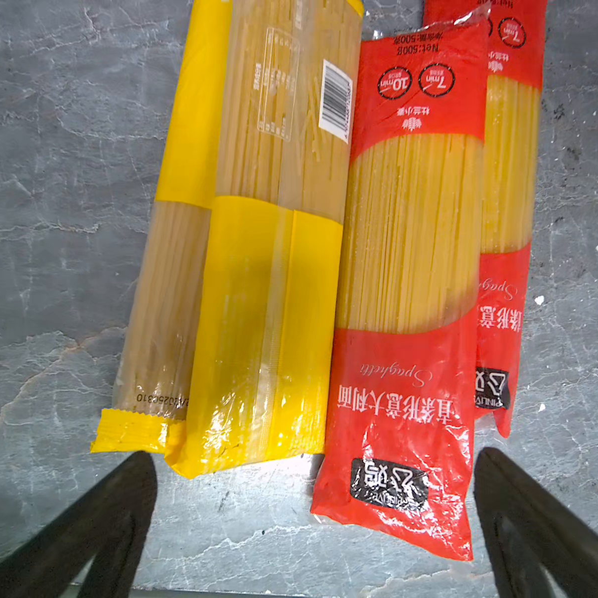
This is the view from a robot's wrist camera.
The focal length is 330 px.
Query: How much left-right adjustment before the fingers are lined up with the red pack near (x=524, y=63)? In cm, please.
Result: Right by 13.9 centimeters.
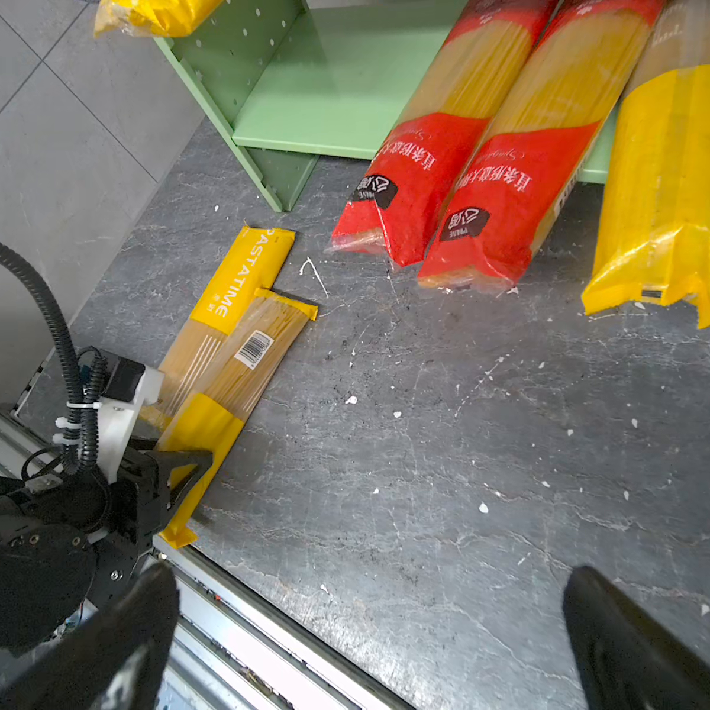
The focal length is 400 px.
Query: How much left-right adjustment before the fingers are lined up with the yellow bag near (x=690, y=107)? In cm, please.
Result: Right by 18.8 centimeters.
